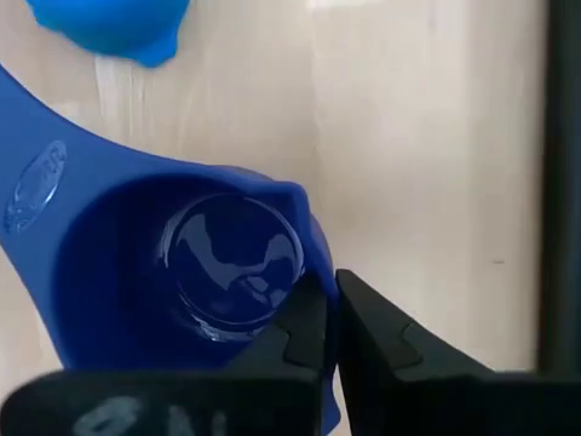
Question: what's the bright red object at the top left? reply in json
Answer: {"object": "partly visible item, unclear what it is", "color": "bright blue", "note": "it's blue, not red"}

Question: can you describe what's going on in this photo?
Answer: a close-up view from a gripper shows its black fingers at the rim of a dark blue plastic cup with a broad handle or tab. the cup sits over a pale, wood-like surface. part of a brighter blue object shows at the top left, and there's a dark strip along the right side.

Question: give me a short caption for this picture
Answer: a black gripper at the rim of a dark blue cup above a pale wooden surface.

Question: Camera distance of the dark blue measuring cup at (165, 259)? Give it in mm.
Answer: 129 millimetres

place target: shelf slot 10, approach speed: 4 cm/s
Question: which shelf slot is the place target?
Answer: shelf slot 10

